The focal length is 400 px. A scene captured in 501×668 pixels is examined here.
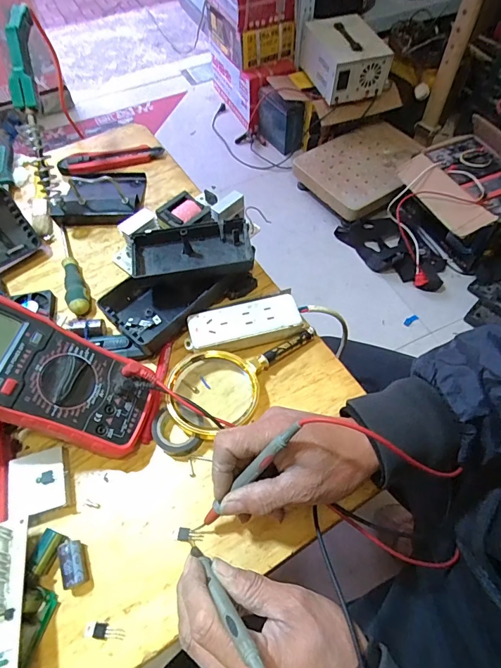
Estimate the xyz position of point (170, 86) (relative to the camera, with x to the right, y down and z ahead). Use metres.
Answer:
(-0.326, -1.009, 1.630)

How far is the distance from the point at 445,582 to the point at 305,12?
1.468 metres

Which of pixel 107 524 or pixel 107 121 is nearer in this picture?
pixel 107 524

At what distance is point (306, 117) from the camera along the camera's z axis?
1.325 metres

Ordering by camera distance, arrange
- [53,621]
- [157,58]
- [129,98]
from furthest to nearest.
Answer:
[157,58]
[129,98]
[53,621]

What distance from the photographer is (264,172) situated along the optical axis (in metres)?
1.392

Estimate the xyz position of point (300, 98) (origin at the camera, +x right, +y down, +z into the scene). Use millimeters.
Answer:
(158, -752, 1275)

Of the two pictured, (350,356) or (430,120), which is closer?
(350,356)

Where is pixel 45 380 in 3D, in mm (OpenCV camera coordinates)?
(-172, 39, 335)

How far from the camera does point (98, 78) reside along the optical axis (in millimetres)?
2122

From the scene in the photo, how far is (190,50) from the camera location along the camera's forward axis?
2205 millimetres

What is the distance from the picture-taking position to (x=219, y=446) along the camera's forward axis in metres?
0.306

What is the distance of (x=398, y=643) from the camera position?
382 mm

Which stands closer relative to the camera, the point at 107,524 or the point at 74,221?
the point at 107,524

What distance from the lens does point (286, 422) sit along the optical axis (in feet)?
1.015

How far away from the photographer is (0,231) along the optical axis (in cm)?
48.8

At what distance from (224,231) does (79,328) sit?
0.626ft

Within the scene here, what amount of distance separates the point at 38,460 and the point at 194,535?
0.512ft

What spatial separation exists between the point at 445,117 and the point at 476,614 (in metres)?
1.569

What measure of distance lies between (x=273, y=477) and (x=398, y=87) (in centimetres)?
143.1

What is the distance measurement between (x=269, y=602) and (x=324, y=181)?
1.211 metres

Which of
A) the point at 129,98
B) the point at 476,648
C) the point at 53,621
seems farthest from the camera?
the point at 129,98

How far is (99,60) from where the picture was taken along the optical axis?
2.180m
